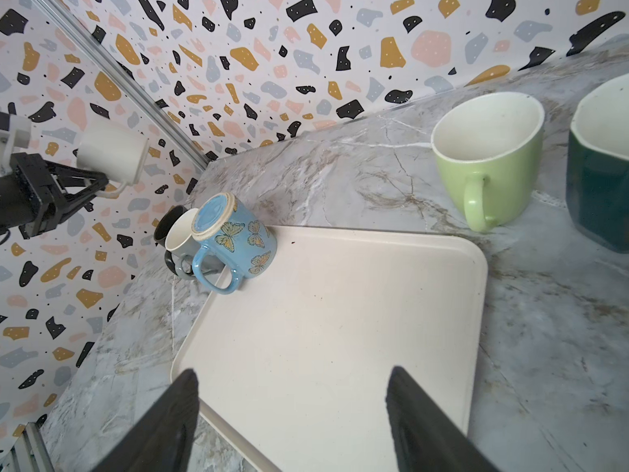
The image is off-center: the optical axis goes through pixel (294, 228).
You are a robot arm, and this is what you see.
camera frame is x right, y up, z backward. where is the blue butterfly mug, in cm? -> (-8.9, -0.7, -38.3)
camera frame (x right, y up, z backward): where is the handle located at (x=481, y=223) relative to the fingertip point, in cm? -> (15.5, 5.3, -13.1)
